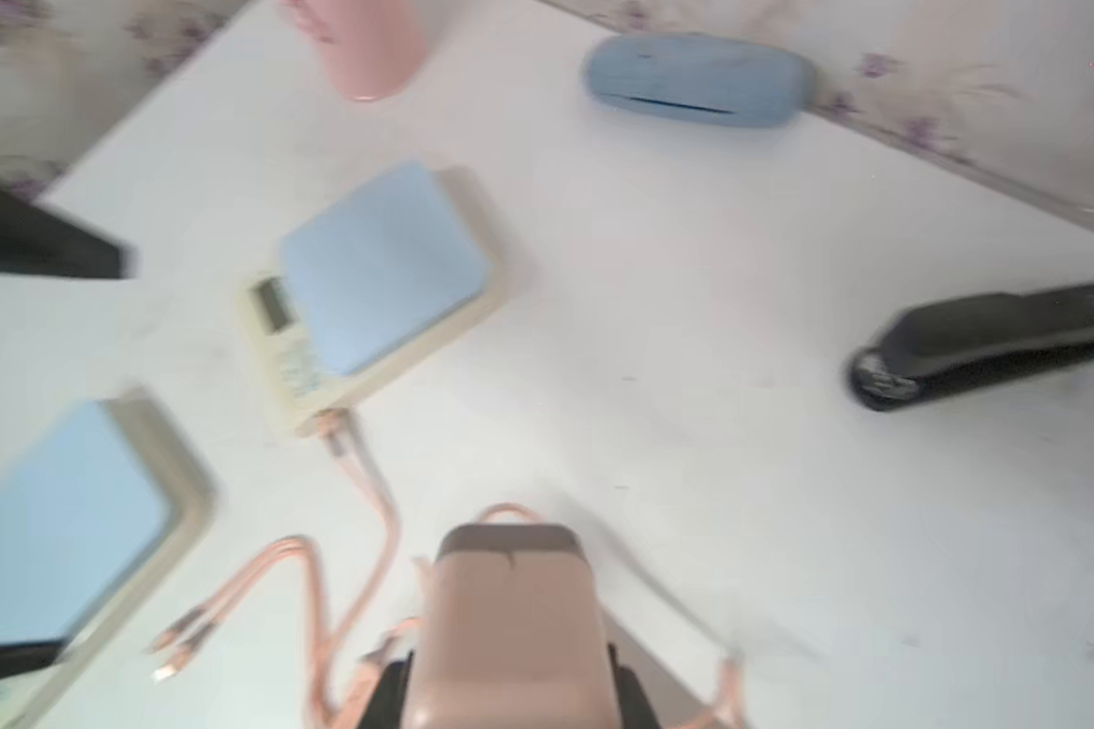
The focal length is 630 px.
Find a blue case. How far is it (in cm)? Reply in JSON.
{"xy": [692, 76], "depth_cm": 44.6}
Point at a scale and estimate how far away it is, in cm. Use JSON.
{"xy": [382, 282], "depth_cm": 42.7}
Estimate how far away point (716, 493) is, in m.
0.357
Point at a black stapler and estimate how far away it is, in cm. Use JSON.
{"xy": [965, 344], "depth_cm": 30.8}
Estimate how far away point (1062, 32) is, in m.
0.351
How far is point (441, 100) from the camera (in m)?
0.538
